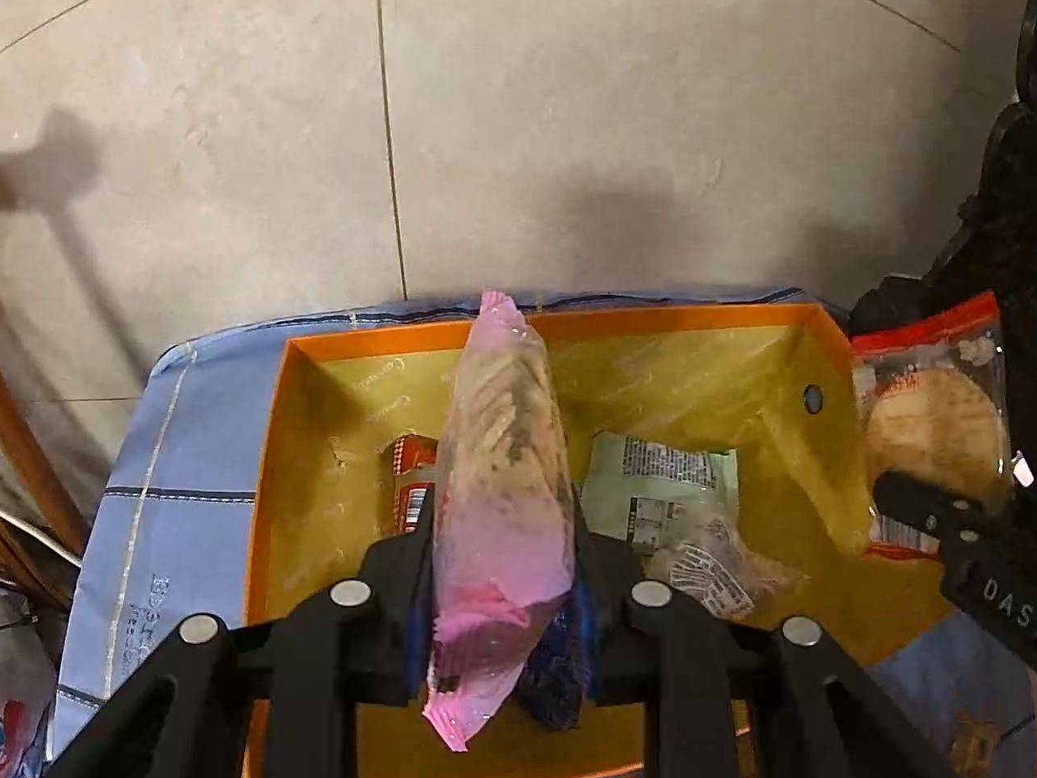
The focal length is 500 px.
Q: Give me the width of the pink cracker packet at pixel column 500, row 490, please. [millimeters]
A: Roughly 28 millimeters
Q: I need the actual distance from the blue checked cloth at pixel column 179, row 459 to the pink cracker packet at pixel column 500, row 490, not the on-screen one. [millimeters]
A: Roughly 334 millimeters
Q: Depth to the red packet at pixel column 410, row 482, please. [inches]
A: Roughly 11.9 inches
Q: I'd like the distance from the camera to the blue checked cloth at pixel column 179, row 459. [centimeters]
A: Roughly 32.5 centimeters
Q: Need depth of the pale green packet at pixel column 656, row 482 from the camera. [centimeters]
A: Roughly 29.7 centimeters
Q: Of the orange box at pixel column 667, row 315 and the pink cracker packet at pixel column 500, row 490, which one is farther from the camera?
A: The orange box
